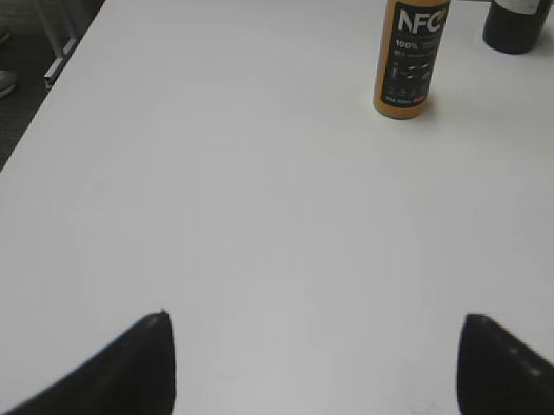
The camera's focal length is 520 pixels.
Question: Horizontal and vertical move so the jaws point at the NFC orange juice bottle?
Answer: 8.6 cm right and 8.0 cm up in the gripper's frame.

Question: what's the forward distance to the NFC orange juice bottle from the fingertips along the tool axis
Answer: About 35.8 cm, forward only.

